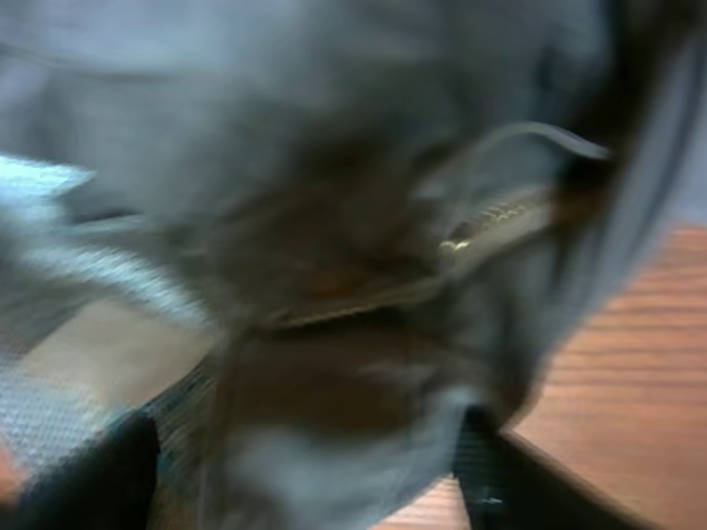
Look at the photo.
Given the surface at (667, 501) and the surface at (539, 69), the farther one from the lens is the surface at (667, 501).
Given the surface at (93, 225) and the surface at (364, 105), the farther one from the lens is the surface at (93, 225).
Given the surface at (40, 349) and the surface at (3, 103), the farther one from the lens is the surface at (40, 349).
